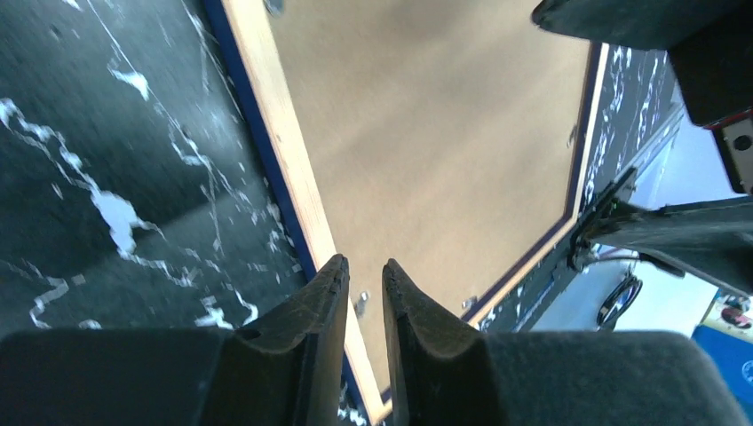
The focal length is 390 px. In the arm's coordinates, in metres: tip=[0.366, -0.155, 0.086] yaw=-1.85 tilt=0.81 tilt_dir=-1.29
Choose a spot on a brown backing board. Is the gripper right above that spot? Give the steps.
Brown backing board: at (432, 95)
Going straight down, the gripper lands at: (289, 213)
Error right in the picture ≈ 0.105 m
Error up in the picture ≈ 0.043 m
Picture right, in the arm's axes = (cos(yaw), sin(yaw)) = (cos(-1.85), sin(-1.85)) = (-0.276, -0.961)
Picture up, in the arm's axes = (-sin(yaw), cos(yaw)) = (0.961, -0.276)
Move = error right * picture right + error up * picture up = 0.105 * (-0.276, -0.961) + 0.043 * (0.961, -0.276) = (0.012, -0.113) m
Goal = tip + move = (0.366, -0.155) + (0.012, -0.113) = (0.378, -0.268) m
Length of the move = sqrt(0.012^2 + (-0.113)^2) = 0.114 m
Lined up (within 0.02 m)? 0.114 >= 0.02, so no
